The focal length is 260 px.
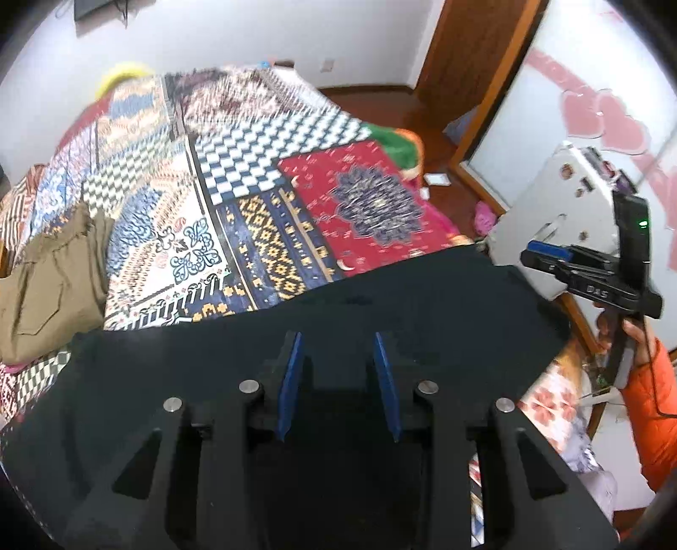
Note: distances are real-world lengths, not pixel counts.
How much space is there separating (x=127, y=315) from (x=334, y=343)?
7.78 inches

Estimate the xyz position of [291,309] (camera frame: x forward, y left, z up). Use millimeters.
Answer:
(191, 36, -26)

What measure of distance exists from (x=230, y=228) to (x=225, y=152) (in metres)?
0.124

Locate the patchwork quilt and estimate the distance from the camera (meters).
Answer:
(237,178), 0.263 meters

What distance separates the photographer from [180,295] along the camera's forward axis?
204mm

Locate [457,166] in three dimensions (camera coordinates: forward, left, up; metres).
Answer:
(1.198, -0.625, 0.574)

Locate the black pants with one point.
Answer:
(406, 305)

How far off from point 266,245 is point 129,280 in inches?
5.78

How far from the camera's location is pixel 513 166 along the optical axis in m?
0.958

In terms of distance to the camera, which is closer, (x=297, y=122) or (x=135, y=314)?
(x=135, y=314)

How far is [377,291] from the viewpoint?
21.9 centimetres

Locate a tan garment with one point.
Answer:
(47,279)

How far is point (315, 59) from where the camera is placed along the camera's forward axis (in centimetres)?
123.1

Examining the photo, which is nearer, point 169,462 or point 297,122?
point 169,462

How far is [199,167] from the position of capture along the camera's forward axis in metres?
0.258

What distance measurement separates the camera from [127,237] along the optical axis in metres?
0.207

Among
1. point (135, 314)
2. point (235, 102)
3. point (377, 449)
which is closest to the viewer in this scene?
point (377, 449)

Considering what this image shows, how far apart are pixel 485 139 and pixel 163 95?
1.303 meters

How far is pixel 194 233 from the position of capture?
0.737ft

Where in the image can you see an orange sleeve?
(650, 407)

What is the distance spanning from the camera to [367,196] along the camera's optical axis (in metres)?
0.303
